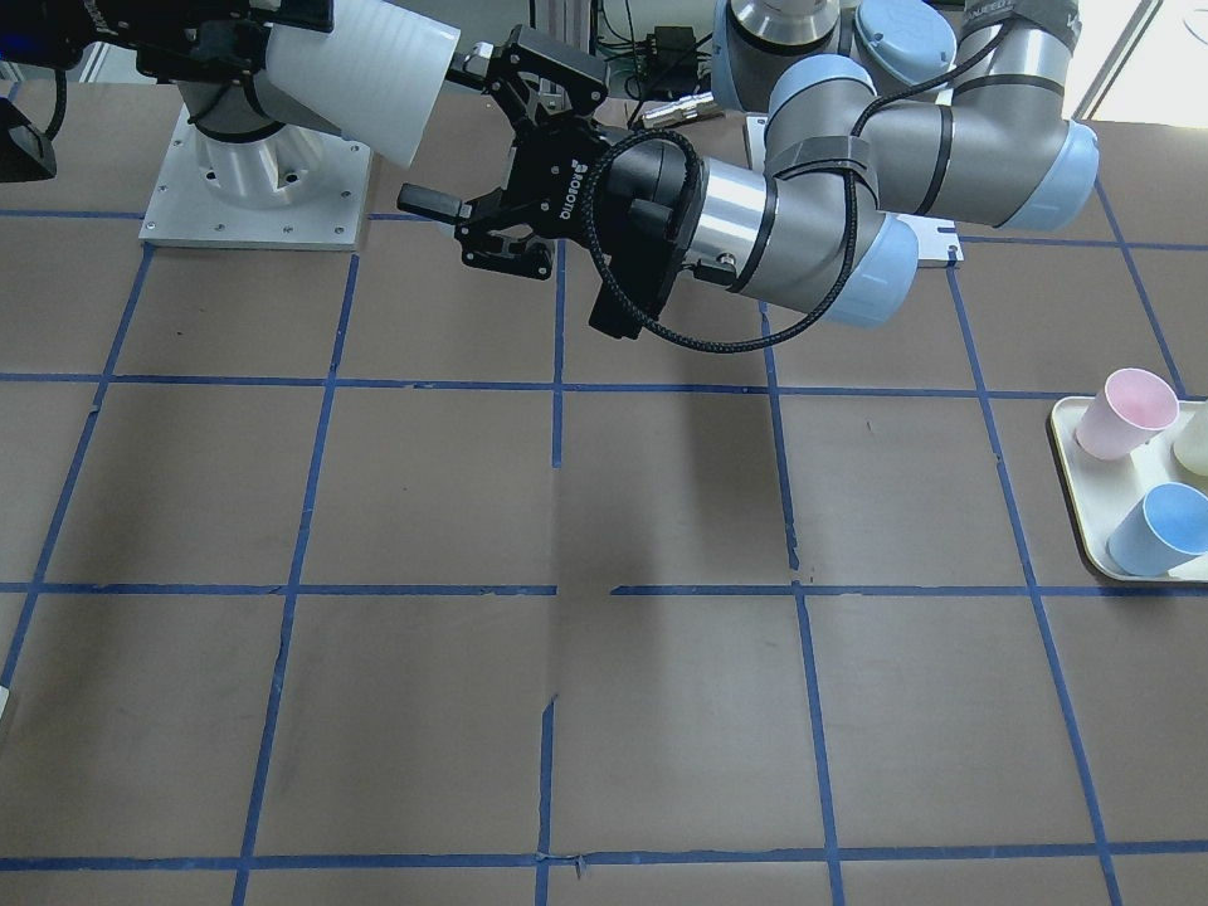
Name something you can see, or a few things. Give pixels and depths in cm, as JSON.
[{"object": "frosted white cup", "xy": [374, 78], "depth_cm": 44.8}, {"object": "cream plastic tray", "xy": [1145, 516], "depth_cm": 84.3}, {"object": "blue cup near pink", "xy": [1173, 522], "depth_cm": 87.6}]
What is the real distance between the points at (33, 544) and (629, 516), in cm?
57.9
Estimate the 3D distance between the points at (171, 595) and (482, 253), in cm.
50.1
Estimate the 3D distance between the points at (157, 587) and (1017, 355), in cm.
95.3
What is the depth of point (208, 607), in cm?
82.7
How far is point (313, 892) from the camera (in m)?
0.714
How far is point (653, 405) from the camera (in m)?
0.959
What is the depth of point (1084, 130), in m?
0.592
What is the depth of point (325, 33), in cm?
43.9
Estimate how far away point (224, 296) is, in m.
1.008
